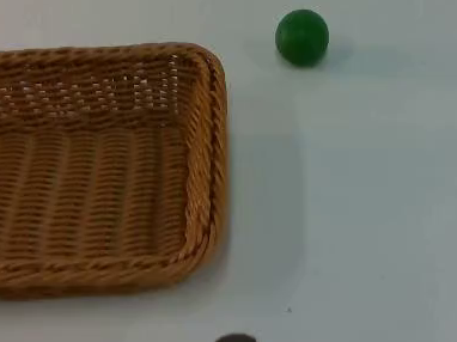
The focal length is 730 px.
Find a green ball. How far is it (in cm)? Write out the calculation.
Location: (300, 32)
Edge pixels: (302, 10), (302, 66)
Span in pixels = 66 - 10 = 56 px
True span ≈ 4.3 cm
Depth = focal length × true span / span in pixels = 730 × 4.3 / 56 = 56.1 cm
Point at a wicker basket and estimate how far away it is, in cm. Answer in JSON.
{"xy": [67, 166], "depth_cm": 51.0}
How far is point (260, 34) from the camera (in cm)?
62.2
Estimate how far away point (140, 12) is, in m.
0.646
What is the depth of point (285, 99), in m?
0.568
